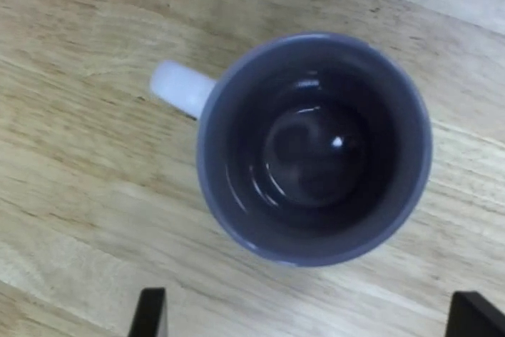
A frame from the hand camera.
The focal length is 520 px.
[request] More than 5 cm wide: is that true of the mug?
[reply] Yes.
